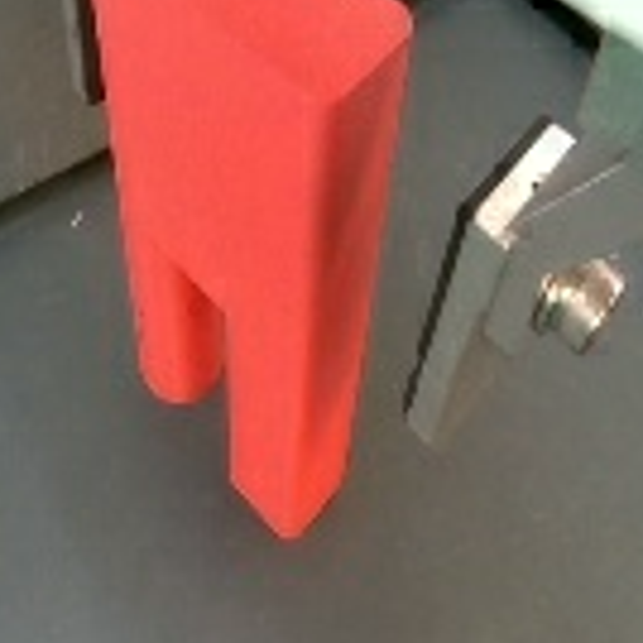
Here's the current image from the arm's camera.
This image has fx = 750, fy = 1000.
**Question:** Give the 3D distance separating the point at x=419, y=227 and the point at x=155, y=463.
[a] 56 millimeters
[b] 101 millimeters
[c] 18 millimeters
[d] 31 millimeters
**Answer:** b

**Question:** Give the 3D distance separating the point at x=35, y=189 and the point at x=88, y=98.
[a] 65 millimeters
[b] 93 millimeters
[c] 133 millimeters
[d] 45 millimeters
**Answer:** b

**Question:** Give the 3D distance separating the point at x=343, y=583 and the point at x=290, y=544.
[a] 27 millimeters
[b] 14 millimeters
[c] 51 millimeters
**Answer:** b

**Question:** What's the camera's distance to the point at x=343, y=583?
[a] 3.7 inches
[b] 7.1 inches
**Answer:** b

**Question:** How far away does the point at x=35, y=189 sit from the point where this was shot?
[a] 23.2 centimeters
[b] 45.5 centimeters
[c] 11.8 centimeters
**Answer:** a

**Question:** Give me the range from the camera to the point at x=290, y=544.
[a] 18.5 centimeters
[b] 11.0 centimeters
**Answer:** a

